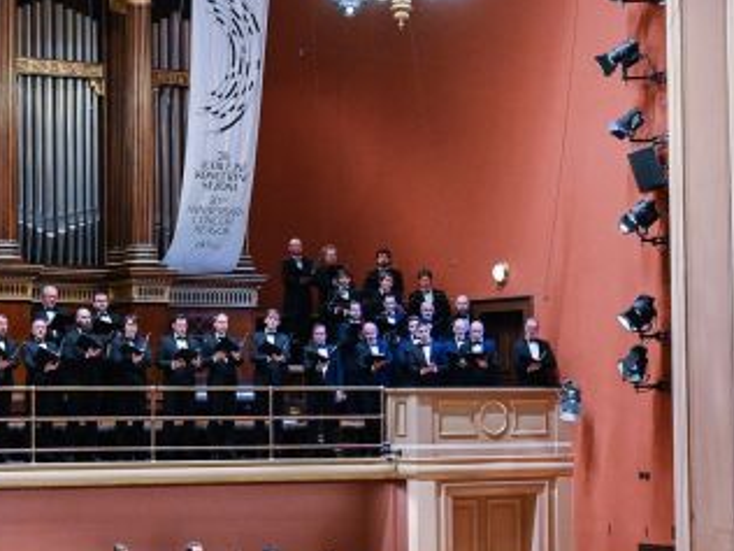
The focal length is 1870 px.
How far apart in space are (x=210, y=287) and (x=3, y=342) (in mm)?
3529

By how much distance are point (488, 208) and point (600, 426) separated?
2.71m

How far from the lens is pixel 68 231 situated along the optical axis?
18431 mm

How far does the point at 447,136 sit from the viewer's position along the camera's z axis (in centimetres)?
1978

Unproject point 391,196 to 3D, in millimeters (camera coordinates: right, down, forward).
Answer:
(256, -852, 20396)

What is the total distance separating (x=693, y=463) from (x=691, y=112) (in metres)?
3.03

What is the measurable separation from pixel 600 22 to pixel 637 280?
8.18ft

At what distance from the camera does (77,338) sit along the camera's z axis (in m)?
16.2

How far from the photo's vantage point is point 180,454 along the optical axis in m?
16.8

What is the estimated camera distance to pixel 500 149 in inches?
752

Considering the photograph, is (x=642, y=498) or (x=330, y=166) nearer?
(x=642, y=498)

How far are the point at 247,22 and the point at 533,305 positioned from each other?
12.9 ft

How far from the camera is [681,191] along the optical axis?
659 inches

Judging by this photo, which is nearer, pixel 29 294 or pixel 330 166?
pixel 29 294

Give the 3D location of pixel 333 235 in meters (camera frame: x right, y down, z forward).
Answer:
(-0.38, -0.44, 20.99)

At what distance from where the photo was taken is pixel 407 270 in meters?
20.3

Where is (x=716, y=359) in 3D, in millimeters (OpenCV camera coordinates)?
(2950, 713, 16369)

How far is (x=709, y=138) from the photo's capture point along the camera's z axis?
1652 centimetres

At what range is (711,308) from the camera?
1646 centimetres

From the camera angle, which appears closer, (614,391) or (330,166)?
(614,391)

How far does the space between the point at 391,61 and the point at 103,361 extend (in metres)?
5.87
